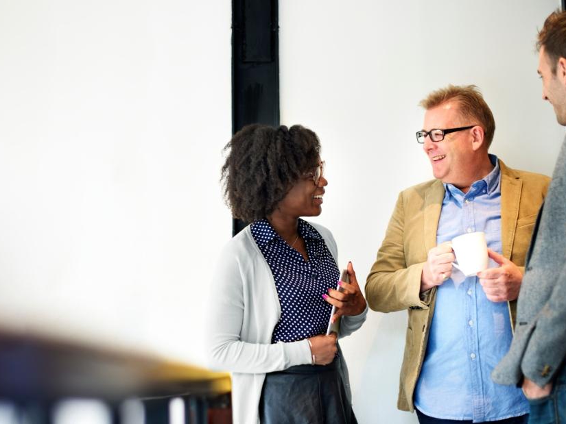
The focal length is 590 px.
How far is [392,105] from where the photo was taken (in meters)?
2.57

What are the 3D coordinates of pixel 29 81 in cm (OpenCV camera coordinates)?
(-108, -56, 250)

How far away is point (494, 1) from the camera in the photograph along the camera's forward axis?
2.68 metres

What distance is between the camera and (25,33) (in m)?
2.52

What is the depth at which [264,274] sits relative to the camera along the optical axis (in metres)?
1.79

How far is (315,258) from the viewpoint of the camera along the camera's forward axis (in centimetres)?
196

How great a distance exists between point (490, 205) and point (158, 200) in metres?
1.31

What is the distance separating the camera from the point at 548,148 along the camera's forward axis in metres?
2.62

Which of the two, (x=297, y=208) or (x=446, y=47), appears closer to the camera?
(x=297, y=208)

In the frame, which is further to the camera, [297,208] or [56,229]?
[56,229]

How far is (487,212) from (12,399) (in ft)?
6.46

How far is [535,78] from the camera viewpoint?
2.64 metres

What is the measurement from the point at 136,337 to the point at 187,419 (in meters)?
0.40

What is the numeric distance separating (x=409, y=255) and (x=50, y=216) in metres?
1.47

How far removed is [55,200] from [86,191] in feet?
0.43

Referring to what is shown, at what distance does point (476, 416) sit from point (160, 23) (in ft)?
6.49

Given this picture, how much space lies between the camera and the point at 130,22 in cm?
256

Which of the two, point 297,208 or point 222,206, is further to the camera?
point 222,206

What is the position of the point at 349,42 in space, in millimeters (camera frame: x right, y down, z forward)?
(290, -742, 2584)

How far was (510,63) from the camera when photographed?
2641 mm

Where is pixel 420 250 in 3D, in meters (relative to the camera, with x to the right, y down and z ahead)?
(0.47, 0.13, 2.03)
